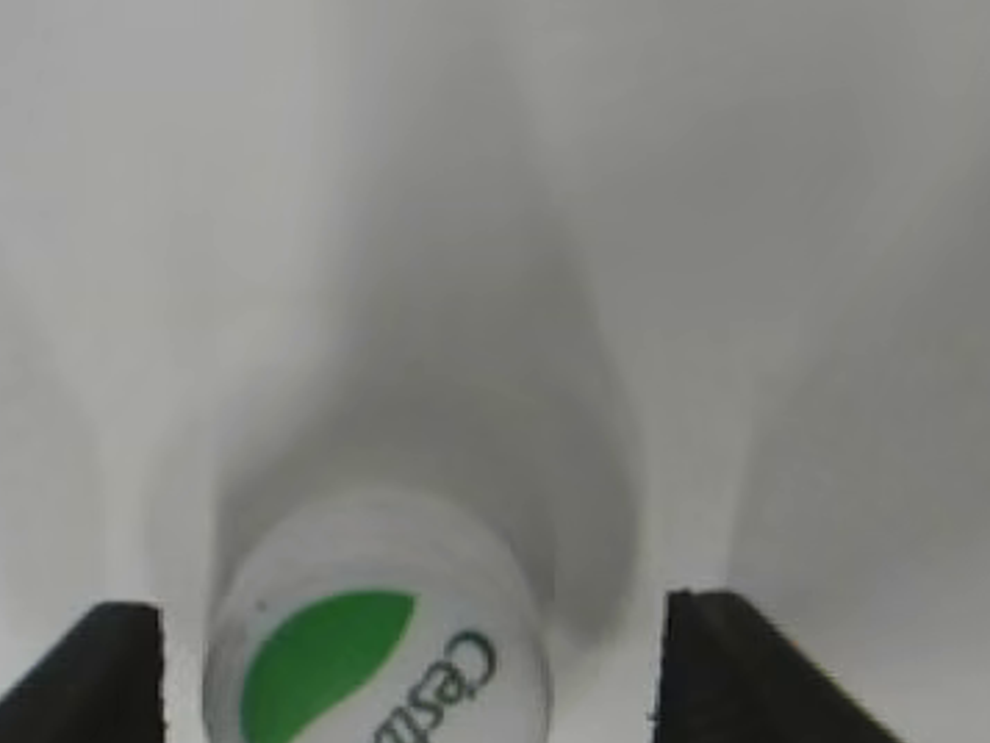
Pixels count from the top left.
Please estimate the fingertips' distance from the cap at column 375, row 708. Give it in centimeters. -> The Euclidean distance from the gripper fingertips to the cap at column 375, row 708 is 0.5 centimeters.
